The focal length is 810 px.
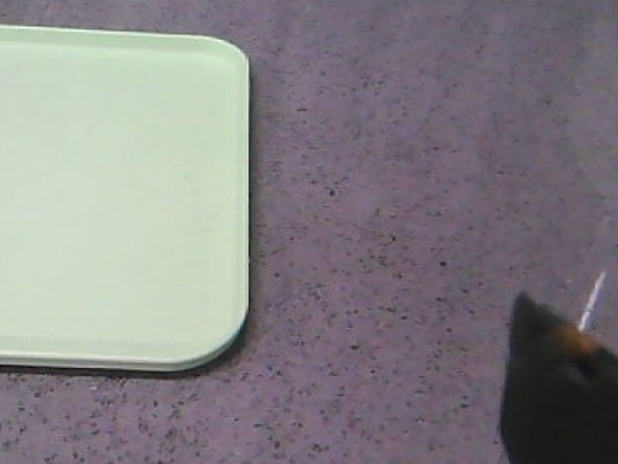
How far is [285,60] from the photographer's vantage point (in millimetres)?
528

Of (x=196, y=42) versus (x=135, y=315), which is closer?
(x=135, y=315)

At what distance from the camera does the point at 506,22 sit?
595 mm

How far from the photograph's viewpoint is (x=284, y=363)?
0.352 meters

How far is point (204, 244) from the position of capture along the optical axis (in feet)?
1.295

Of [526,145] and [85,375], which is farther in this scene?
[526,145]

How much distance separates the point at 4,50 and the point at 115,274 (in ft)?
0.692

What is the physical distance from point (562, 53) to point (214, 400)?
0.365 m

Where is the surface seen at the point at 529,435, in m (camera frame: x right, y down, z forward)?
(0.028, 0.026, 0.114)

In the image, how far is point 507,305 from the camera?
392mm

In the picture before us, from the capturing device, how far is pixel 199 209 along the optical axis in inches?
16.21

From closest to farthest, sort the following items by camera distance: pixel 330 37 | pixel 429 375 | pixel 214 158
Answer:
pixel 429 375, pixel 214 158, pixel 330 37

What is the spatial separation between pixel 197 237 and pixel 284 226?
0.045 metres

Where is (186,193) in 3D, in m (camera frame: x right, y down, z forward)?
(-0.064, -0.020, 0.420)

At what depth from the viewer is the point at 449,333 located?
375 mm

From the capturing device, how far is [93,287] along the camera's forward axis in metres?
0.366

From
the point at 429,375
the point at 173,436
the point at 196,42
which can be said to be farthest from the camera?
the point at 196,42

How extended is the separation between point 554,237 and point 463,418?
127 mm

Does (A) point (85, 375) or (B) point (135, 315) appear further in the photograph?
(B) point (135, 315)

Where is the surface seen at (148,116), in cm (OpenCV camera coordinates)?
(-9.3, -6.7, 46.4)

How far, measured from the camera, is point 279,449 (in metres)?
0.323

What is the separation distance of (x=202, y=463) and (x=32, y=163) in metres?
0.196

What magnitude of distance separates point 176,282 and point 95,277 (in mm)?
37
